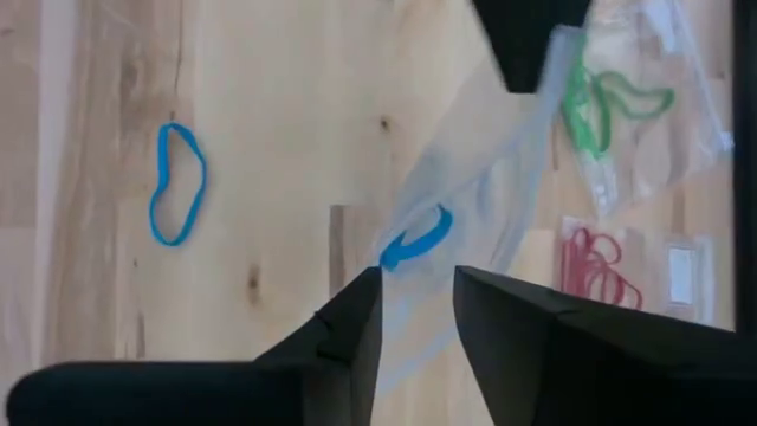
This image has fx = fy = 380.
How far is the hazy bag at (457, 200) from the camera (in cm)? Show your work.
True size ≈ 10.2 cm
Opposite edges: (407, 177), (524, 231)
Size in the image = √((524 - 407)² + (231 - 177)²) = 129 px
Distance = focal length · true size / size in the image = 380 · 10.2 / 129 = 30.0 cm
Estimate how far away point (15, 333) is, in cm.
22.7
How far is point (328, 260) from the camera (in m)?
0.266
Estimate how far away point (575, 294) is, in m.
0.306
